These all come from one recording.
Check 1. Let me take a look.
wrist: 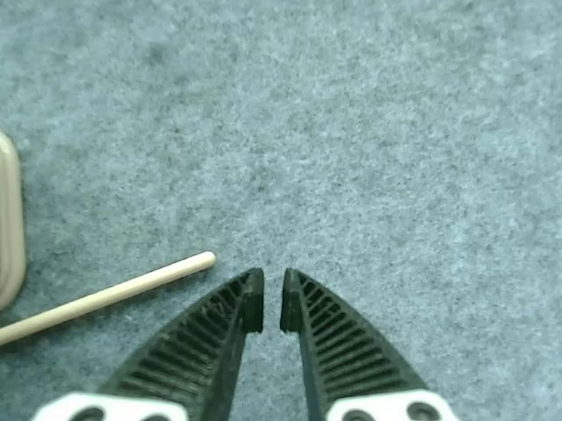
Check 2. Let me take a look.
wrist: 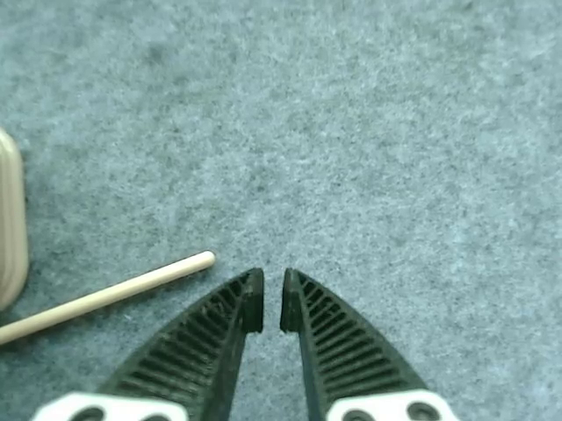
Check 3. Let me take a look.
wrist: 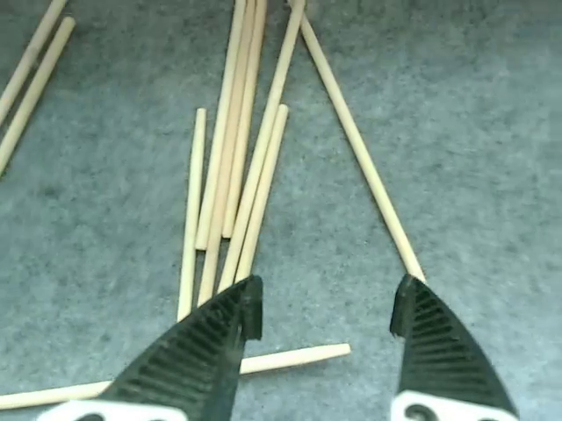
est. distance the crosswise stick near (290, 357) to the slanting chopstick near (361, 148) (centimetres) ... 11.5
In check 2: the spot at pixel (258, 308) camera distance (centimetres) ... 12.1
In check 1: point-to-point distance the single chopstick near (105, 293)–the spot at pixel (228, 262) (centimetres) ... 6.3
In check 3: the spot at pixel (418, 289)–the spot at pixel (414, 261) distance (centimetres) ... 8.7
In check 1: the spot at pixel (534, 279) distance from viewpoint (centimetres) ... 22.0
